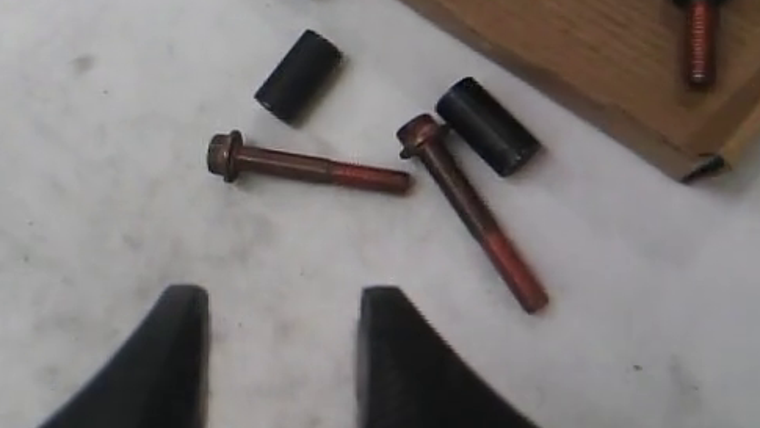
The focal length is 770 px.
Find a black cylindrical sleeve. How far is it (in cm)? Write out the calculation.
Position in the image: (300, 74)
Edges: (272, 113), (328, 41)
Apparent size = √((328 - 272)² + (113 - 41)²) = 91 px
Actual size ≈ 3.3 cm
Distance = focal length × actual size / apparent size = 770 × 3.3 / 91 = 27.9 cm
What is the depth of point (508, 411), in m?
0.083
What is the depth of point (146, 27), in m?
0.317
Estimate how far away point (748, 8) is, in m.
0.259
